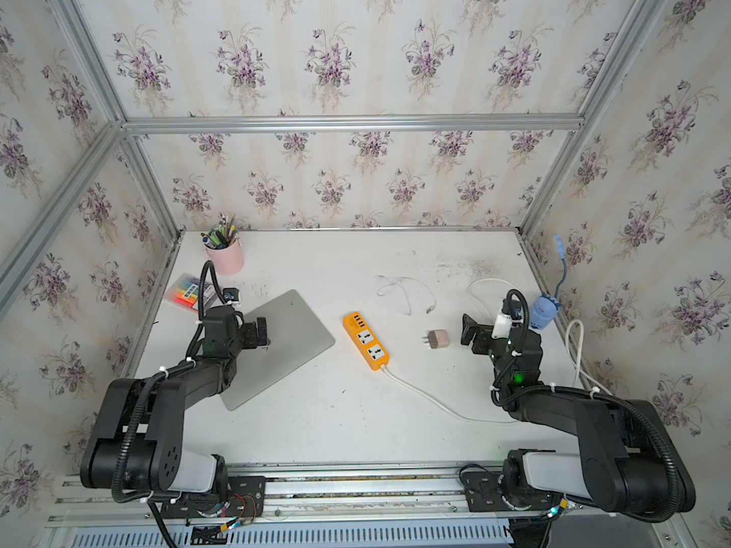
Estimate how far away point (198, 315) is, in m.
0.71
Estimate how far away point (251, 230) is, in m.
1.24
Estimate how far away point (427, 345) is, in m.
0.95
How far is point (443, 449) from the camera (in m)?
0.81
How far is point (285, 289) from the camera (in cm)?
105.9
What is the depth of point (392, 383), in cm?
89.4
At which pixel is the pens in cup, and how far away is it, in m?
(225, 234), 1.049 m
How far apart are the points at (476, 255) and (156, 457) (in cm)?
99.5
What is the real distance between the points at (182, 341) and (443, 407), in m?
0.58
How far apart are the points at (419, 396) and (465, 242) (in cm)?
56.2
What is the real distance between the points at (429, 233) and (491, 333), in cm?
51.8
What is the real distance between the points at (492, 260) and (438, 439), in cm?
57.9
